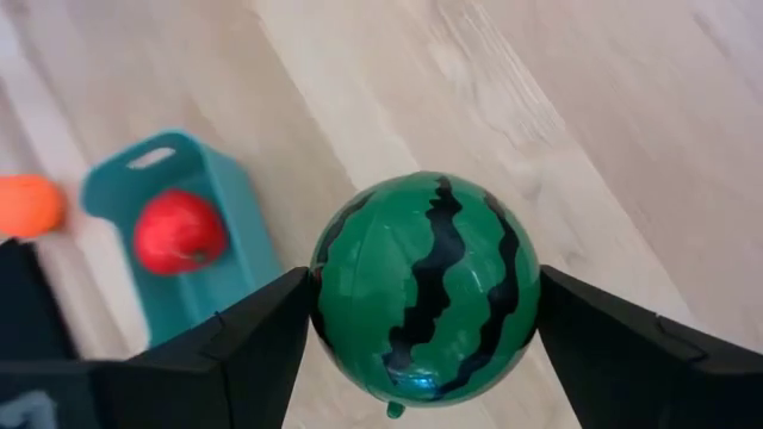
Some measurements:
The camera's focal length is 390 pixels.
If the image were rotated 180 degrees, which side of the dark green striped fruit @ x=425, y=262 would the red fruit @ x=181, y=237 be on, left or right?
right
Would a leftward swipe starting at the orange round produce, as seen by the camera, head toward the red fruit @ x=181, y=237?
no
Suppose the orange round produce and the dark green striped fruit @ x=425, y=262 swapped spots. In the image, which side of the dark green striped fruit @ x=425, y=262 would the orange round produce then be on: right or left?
right
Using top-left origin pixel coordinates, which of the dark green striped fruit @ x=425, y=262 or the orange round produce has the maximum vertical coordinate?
the dark green striped fruit
